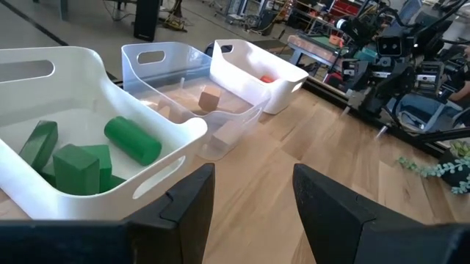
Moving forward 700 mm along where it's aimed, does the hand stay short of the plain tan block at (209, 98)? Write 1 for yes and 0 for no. 0
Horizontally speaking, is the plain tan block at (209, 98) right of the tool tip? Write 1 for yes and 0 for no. 0
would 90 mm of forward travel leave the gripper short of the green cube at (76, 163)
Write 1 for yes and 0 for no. 0
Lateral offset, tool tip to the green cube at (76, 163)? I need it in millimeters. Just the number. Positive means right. -115
